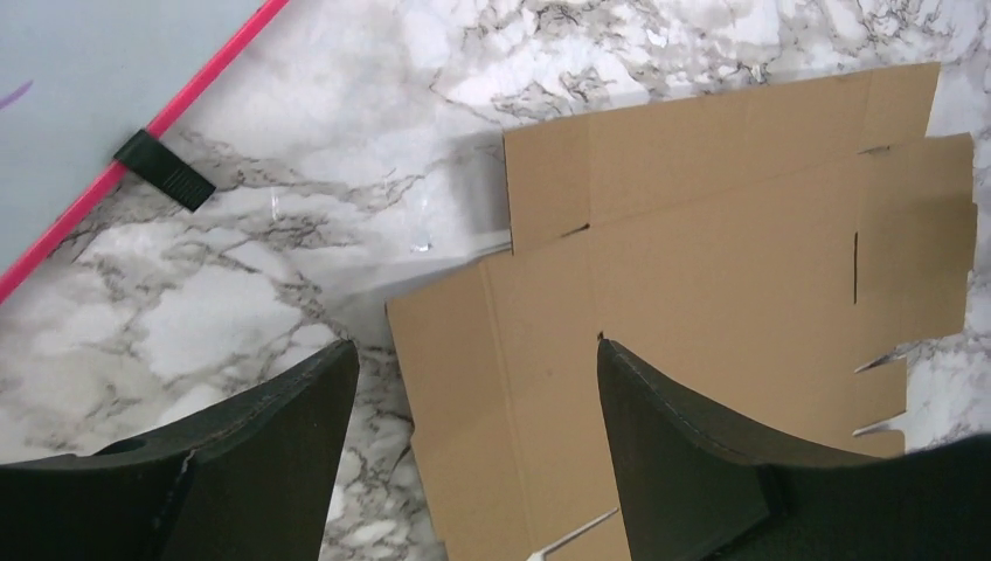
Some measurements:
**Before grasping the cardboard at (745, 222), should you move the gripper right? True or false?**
True

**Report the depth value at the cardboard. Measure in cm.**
33.7

